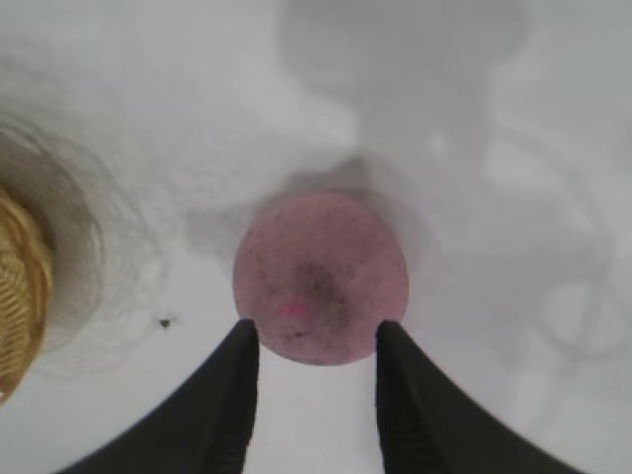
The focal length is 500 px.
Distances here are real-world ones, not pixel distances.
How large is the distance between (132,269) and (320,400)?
0.102m

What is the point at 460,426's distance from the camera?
0.078 meters

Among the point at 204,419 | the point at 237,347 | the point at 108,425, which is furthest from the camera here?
the point at 108,425

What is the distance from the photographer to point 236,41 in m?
0.190

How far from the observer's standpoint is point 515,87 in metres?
0.178

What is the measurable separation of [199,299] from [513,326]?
0.133 metres

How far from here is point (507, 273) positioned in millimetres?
198

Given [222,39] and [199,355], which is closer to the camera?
[222,39]

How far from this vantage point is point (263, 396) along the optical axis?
235 millimetres

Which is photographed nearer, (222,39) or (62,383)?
(222,39)

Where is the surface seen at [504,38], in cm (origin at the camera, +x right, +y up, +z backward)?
(6.3, 6.4, -17.5)

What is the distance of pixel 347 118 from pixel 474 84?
4.7cm

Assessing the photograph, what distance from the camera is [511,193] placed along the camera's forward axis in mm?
188

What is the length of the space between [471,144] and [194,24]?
0.369 ft

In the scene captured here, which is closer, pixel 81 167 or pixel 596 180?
pixel 596 180

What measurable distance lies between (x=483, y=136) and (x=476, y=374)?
0.099m

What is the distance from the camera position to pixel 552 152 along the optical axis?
0.597 ft

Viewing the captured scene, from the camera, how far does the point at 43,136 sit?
21.3 cm

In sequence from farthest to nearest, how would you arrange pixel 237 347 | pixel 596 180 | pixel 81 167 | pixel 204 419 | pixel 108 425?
1. pixel 108 425
2. pixel 81 167
3. pixel 596 180
4. pixel 237 347
5. pixel 204 419

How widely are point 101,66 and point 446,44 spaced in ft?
0.435

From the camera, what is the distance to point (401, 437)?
0.312ft

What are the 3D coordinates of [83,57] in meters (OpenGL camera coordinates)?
(-0.093, 0.066, -0.202)

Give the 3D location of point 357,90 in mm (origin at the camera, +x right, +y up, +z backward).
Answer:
(14, 50, -188)
